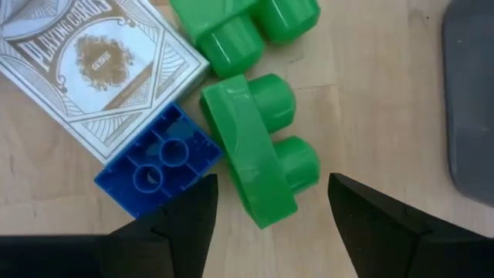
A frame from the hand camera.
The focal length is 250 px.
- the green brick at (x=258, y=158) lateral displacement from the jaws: Left: 6 mm
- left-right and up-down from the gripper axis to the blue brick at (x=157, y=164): Left: 48 mm; up: 9 mm
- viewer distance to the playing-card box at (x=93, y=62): 105 mm
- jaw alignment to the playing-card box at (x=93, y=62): Left: 76 mm; up: 50 mm
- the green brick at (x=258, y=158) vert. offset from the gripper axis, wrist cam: Up: 13 mm
